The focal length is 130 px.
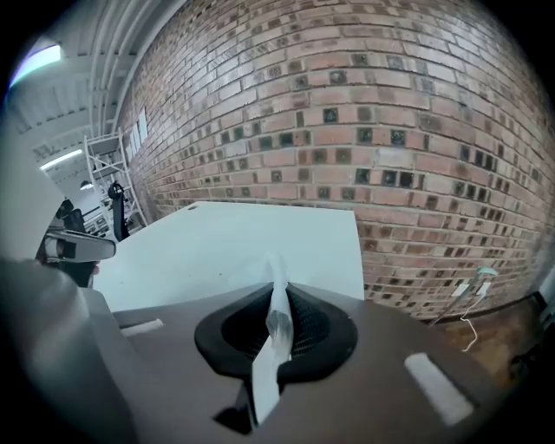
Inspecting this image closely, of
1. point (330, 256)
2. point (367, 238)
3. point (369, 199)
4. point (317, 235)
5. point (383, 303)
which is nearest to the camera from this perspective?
point (330, 256)

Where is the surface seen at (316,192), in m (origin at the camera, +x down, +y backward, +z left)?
(-0.084, -0.428, -0.124)

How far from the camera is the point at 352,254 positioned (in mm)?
222

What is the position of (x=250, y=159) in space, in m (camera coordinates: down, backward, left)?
(-0.226, -0.471, 0.112)

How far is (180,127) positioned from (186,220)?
550 millimetres

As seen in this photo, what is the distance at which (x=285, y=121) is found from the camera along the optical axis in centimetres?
36.1

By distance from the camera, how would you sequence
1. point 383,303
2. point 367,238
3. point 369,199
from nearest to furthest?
point 369,199 → point 367,238 → point 383,303

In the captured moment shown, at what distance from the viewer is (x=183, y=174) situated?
685 millimetres

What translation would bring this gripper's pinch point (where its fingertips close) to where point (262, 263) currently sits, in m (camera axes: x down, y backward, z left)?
(0.031, -0.125, 0.024)

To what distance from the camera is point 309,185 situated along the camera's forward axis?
426mm

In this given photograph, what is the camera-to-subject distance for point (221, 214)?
18.52 inches

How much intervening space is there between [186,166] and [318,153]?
733 mm

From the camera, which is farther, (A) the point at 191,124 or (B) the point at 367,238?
(A) the point at 191,124

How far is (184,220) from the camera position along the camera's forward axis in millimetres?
455

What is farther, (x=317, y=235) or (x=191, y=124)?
(x=191, y=124)

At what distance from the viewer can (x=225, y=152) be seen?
0.500 metres

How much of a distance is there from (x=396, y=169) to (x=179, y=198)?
1.200 metres

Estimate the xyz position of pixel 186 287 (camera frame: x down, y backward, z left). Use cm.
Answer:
(12.2, -18.3, 16.3)

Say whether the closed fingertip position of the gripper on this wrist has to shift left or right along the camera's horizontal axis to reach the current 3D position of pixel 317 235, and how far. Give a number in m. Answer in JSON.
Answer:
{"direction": "right", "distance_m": 0.096}

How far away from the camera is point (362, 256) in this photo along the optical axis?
0.449 m

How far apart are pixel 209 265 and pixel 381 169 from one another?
1.641 ft

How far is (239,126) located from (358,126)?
40.6cm

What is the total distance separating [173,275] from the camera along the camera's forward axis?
207 millimetres

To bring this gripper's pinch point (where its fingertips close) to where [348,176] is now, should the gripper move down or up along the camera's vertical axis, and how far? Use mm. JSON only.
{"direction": "up", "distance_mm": 179}

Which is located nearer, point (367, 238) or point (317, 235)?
point (317, 235)

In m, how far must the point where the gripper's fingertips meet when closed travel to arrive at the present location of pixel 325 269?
0.132

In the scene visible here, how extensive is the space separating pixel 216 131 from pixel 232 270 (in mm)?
562
